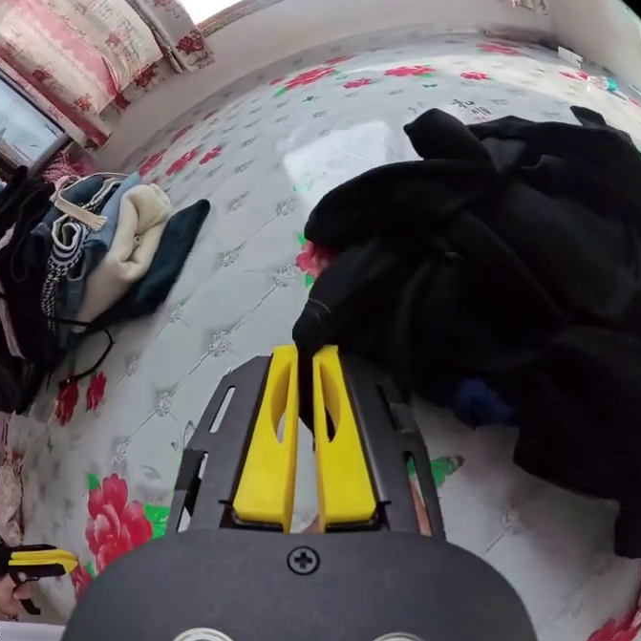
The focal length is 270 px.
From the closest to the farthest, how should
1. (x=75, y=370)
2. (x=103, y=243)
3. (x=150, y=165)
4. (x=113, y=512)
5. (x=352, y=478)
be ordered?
(x=352, y=478) < (x=113, y=512) < (x=103, y=243) < (x=75, y=370) < (x=150, y=165)

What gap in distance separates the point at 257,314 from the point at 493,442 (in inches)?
11.29

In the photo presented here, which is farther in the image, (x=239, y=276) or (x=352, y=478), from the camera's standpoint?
(x=239, y=276)

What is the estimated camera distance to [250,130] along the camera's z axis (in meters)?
0.659

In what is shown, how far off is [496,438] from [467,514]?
6.6cm

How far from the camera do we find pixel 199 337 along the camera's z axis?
345 millimetres

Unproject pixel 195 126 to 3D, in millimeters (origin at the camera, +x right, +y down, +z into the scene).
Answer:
(-541, -911, 977)

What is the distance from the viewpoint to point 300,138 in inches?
20.48

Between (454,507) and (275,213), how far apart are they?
0.441m

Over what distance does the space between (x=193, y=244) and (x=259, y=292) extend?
0.226 meters

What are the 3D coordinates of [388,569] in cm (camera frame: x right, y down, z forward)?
(1.5, 4.8, 3.7)

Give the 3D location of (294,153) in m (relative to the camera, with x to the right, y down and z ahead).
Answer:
(-0.045, -0.342, 0.493)

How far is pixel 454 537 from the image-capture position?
0.155 meters

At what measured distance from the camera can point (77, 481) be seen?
310 mm

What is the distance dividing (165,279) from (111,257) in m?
0.104

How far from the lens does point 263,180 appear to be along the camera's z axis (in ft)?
1.576

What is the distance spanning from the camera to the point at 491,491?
0.165 metres

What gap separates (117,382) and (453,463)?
0.509m

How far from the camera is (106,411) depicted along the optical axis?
1.171ft

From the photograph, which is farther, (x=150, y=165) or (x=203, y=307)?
(x=150, y=165)

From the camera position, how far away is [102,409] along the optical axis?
363 millimetres

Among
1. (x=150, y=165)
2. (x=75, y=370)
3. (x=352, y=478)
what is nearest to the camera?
(x=352, y=478)
